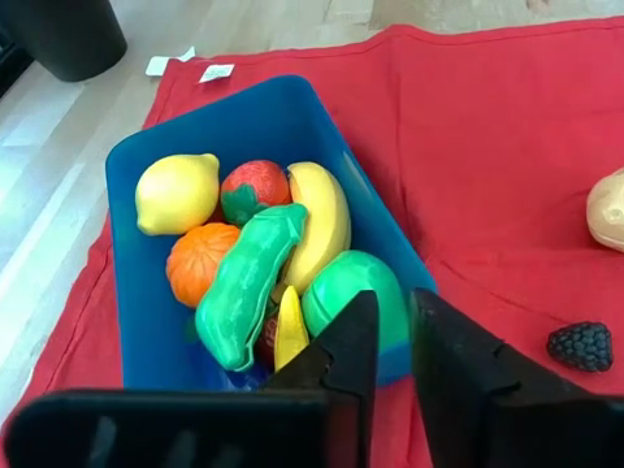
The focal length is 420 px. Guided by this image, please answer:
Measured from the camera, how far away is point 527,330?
0.204 meters

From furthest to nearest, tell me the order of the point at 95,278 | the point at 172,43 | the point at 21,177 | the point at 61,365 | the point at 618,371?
the point at 172,43 → the point at 21,177 → the point at 95,278 → the point at 61,365 → the point at 618,371

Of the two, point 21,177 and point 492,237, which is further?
point 21,177

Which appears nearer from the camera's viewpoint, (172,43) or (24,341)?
(24,341)

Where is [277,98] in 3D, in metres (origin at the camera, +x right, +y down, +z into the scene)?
(-0.021, -0.085, 0.268)

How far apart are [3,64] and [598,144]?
57.8 cm

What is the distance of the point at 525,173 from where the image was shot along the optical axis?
0.260m

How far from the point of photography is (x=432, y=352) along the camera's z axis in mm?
78

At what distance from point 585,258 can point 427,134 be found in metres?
0.135

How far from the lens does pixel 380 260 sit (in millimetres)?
202

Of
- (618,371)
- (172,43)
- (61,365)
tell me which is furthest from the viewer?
(172,43)

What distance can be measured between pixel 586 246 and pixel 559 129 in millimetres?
96

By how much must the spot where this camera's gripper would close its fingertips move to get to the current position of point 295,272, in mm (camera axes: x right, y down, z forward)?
(-27, 0, 115)

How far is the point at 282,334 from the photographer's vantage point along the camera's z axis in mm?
196

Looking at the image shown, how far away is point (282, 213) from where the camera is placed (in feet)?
0.726

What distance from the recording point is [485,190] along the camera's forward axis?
10.20 inches

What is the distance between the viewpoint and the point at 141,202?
24.1 cm

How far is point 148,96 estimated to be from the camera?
0.409m

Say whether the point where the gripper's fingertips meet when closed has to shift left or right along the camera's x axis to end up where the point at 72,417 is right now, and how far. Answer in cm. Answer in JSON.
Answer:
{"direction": "left", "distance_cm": 3.9}

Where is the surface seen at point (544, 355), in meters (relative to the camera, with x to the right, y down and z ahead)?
(0.114, 0.060, 0.196)

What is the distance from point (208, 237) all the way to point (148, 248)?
0.034m

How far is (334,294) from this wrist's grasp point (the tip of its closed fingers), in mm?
83

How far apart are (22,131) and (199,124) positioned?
0.259 metres

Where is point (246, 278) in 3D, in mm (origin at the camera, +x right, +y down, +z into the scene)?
(-30, 21, 200)

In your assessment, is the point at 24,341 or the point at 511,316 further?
the point at 24,341

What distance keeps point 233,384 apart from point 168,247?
9.7 centimetres

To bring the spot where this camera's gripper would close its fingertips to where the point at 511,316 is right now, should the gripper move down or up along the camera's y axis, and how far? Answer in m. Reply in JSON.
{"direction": "down", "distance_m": 0.023}
